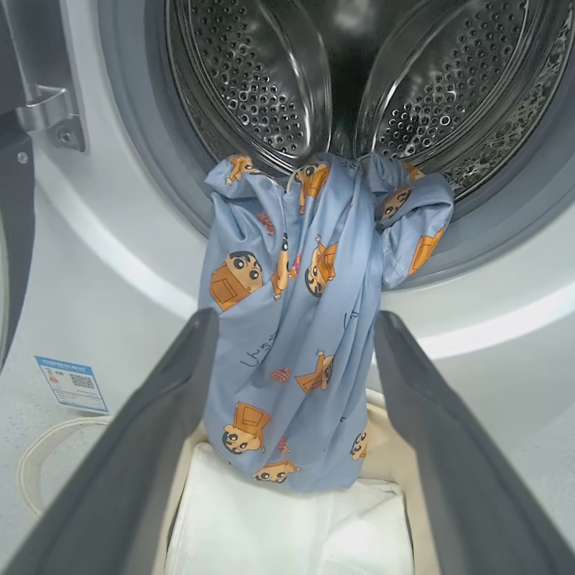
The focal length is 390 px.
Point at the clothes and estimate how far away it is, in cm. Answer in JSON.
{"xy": [299, 319], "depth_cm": 34.0}
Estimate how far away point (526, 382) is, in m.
0.394
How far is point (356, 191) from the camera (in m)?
0.344
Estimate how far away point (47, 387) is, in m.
0.505
